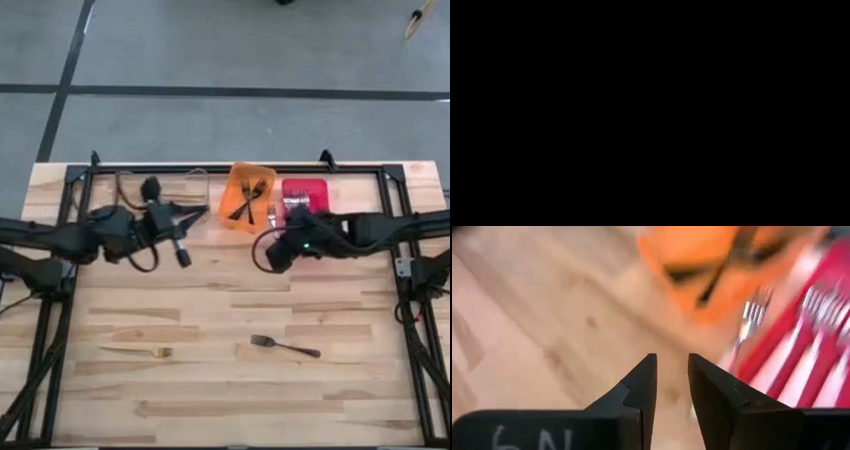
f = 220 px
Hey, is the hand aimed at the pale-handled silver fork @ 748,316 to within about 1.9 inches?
no
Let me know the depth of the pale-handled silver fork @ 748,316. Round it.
approx. 11 inches
